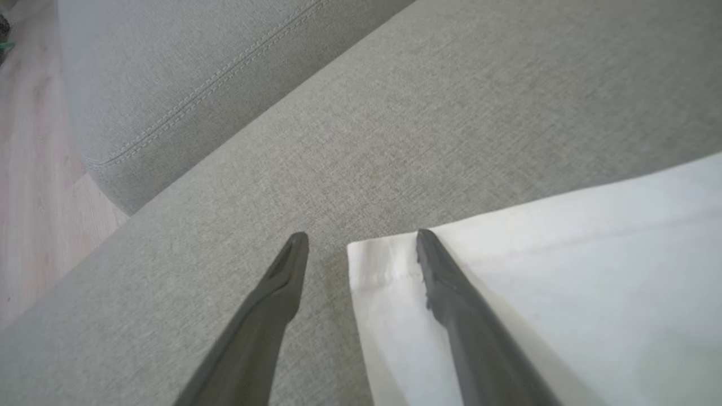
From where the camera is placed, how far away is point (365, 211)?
11.4 cm

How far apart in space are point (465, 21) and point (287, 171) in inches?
4.78

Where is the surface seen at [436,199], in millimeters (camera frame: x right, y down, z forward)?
(29, -6, 107)

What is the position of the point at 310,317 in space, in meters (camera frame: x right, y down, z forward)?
(-0.019, 0.039, 0.103)

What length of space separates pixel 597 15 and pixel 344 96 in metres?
0.122

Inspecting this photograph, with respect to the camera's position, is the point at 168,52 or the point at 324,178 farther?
the point at 168,52

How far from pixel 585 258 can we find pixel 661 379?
0.035 metres

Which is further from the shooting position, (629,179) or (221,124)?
(221,124)

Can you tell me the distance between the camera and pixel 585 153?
3.81 inches

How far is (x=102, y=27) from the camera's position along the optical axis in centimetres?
30.0

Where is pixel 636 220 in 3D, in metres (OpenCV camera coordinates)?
(0.084, 0.002, 0.081)

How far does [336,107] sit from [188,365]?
13.7 centimetres

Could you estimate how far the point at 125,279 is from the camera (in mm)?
143

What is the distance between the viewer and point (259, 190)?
0.137 m

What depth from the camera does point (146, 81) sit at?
0.834ft

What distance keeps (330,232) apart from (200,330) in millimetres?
70

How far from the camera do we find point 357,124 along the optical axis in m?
0.133

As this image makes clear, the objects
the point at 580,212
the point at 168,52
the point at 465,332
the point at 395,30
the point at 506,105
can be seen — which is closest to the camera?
the point at 465,332

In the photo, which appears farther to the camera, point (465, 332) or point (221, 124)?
point (221, 124)

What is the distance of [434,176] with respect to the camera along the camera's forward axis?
11.1 centimetres

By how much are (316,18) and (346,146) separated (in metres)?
0.206

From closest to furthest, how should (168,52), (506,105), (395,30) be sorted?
1. (506,105)
2. (395,30)
3. (168,52)

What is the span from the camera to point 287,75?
0.272 m
